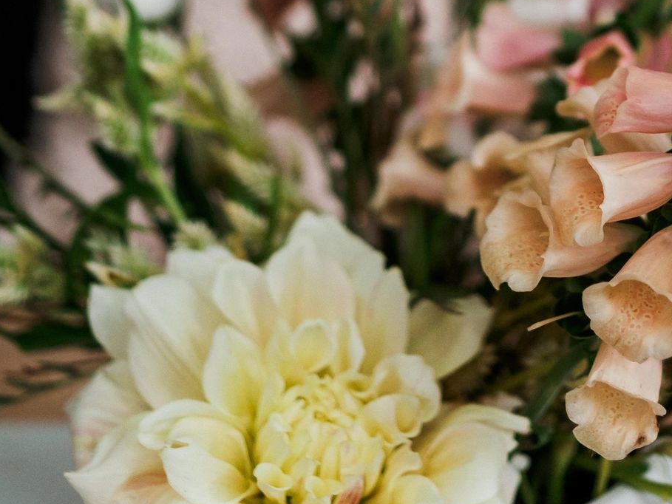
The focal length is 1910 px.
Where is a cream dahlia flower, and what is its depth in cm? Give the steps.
Position in the image: (287, 435)
Edge pixels: (72, 409), (514, 469)
Size in pixels = √((514 − 72)² + (469 − 409)²) = 446 px
Real size ≈ 13.0 cm
Distance from the camera = focal length × real size ÷ size in pixels = 1910 × 13.0 ÷ 446 = 55.7 cm
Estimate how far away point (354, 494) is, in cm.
54.7
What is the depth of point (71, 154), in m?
1.179
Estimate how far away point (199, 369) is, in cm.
56.6
